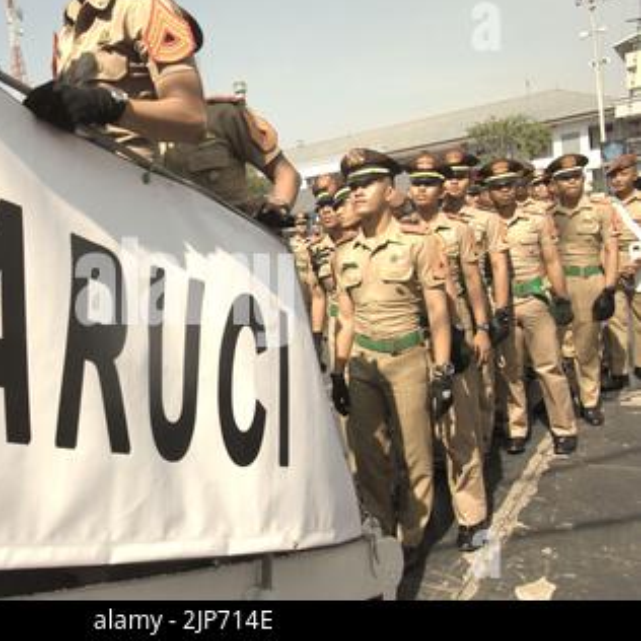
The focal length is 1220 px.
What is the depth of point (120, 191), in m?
2.907
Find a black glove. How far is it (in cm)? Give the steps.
Position in the image: (76, 106)
Edges: (25, 102), (124, 108)
Size in pixels = √((124 - 25)² + (108 - 102)²) = 99 px
Actual size ≈ 22.7 cm
Depth = focal length × actual size / size in pixels = 1220 × 22.7 / 99 = 279.7 cm
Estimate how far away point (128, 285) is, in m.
2.861
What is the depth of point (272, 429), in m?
3.134
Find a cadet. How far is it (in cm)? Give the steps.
Position in the image: (390, 349)
Edges: (378, 155), (410, 560)
Size in pixels = √((410 - 378)² + (560 - 155)²) = 406 px
Actual size ≈ 153.2 cm
Depth = focal length × actual size / size in pixels = 1220 × 153.2 / 406 = 460.4 cm
